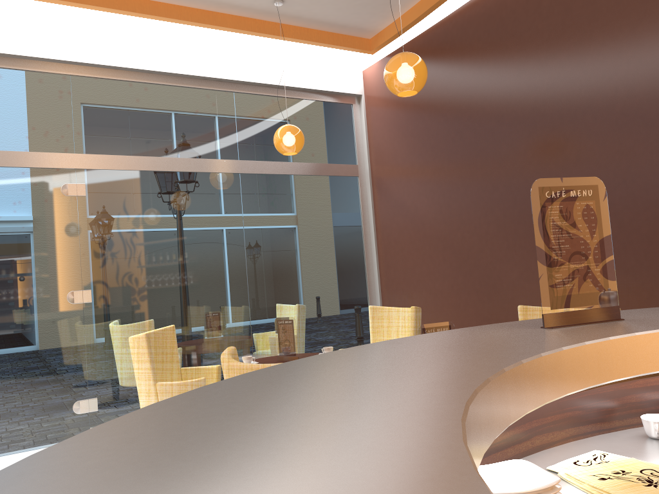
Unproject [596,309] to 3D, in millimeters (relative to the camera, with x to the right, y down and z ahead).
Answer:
(754, 177, 1608)

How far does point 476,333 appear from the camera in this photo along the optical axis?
157 centimetres

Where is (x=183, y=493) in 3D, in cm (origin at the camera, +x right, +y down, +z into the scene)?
(-13, 22, 51)

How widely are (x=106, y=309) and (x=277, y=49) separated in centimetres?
334

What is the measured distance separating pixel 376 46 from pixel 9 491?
6486mm

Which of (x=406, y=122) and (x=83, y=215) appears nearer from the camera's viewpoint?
(x=83, y=215)

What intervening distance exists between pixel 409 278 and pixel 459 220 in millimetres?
1042

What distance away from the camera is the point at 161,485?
0.54 m

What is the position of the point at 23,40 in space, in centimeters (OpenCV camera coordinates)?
(-276, -186, 514)

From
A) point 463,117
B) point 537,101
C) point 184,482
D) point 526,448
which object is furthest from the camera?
point 463,117

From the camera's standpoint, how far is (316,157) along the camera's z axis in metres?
6.69

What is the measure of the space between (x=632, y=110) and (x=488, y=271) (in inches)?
76.3

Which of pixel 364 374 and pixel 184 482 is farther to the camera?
pixel 364 374

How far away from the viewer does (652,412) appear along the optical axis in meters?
1.54

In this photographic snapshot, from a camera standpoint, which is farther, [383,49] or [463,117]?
[383,49]

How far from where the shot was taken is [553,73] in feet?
14.9

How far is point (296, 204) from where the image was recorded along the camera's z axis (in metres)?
6.50

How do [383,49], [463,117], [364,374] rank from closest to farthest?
[364,374]
[463,117]
[383,49]

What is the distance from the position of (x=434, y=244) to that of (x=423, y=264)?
29 cm

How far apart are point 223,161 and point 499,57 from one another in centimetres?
293

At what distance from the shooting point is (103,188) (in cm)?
546

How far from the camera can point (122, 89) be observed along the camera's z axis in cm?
563

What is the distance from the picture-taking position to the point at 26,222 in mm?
5103
